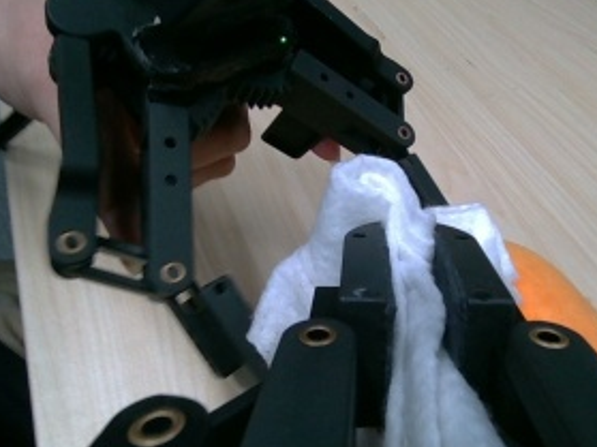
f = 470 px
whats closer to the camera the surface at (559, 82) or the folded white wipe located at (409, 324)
The folded white wipe located at (409, 324).
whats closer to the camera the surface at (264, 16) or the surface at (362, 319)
The surface at (362, 319).
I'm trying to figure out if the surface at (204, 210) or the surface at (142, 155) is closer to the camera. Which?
The surface at (142, 155).
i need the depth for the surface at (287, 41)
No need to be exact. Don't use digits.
One hundred thirty-nine millimetres.
